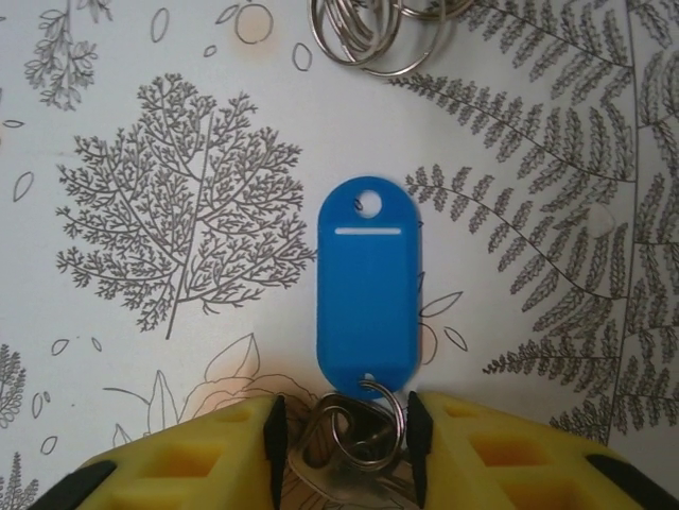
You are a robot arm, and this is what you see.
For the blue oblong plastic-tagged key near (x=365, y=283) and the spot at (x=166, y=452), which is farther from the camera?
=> blue oblong plastic-tagged key near (x=365, y=283)
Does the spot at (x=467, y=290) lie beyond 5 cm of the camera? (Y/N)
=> Y
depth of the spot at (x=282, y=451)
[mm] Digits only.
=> 88
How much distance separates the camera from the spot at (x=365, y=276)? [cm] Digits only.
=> 9.2
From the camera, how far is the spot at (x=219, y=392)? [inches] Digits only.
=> 3.8
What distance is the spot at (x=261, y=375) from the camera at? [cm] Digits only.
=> 9.7
